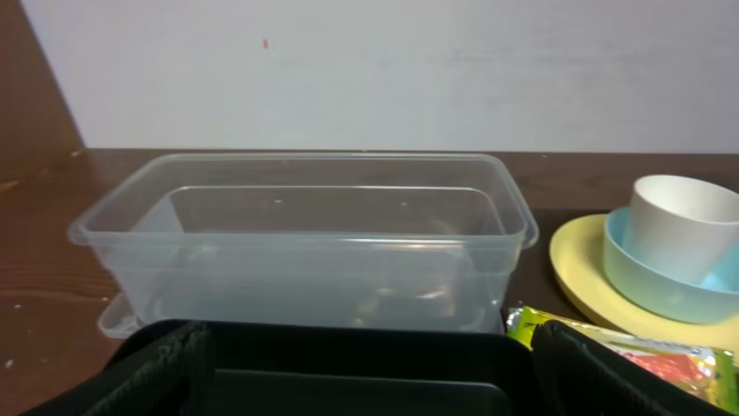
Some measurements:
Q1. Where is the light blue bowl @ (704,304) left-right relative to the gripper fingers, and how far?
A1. 9.7 inches right

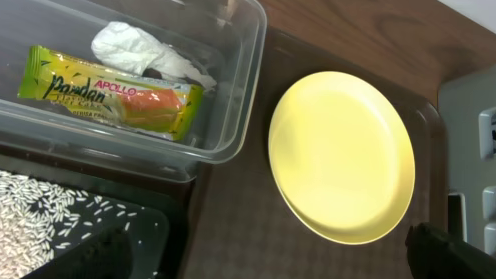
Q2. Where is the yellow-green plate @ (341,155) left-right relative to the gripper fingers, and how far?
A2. 3.2 inches right

